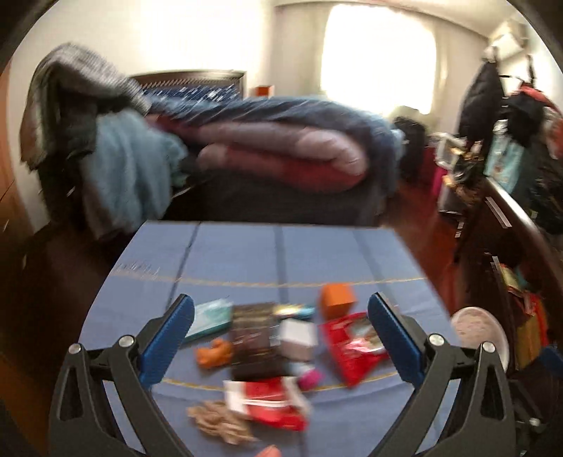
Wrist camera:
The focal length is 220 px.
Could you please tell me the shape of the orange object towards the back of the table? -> Roughly a cube
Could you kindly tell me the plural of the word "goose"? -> Geese
Say how much deeper the surface at 383,115 sits than the surface at 258,383. A rough figure will do. -> 219 cm.
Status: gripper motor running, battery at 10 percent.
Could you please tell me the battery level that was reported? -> 10 percent
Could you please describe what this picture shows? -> A black two-fingered gripper is held over a table scattered with small colourful items, in a cluttered room with a bright window behind.
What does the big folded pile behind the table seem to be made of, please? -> It seems to be made of soft fabric.
